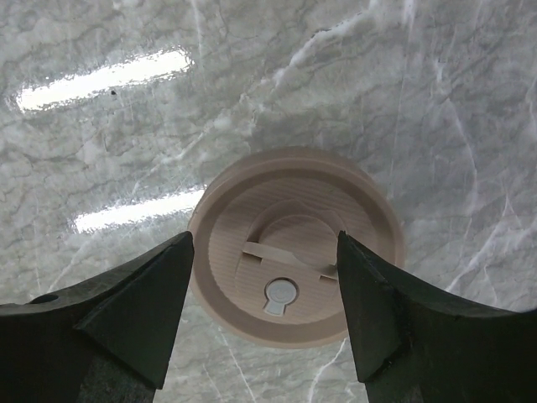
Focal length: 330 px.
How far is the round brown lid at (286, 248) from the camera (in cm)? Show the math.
True size ≈ 11.1 cm
Edge pixels: (224, 326), (354, 165)
Apparent size = √((354 - 224)² + (326 - 165)²) = 207 px
Distance = focal length · true size / apparent size = 330 · 11.1 / 207 = 17.7 cm
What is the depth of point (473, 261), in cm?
19.2
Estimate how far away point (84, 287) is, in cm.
8.4
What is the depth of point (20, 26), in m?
0.149
